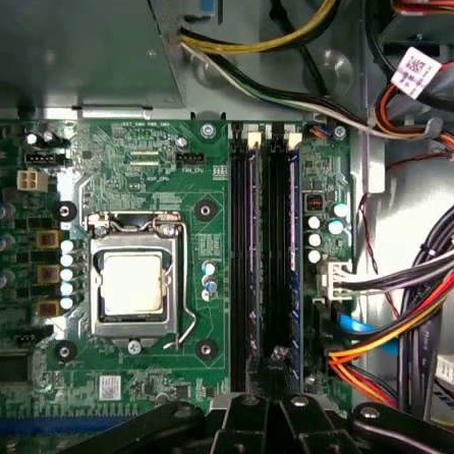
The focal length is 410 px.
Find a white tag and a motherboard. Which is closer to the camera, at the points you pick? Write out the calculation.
White tag: pixel (416, 71), depth: about 15.0 cm
Motherboard: pixel (115, 268), depth: about 21.0 cm
Depths: 15.0 < 21.0
Closer to the camera: white tag
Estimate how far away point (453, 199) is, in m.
0.244
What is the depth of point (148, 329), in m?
0.211
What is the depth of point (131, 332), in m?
0.211
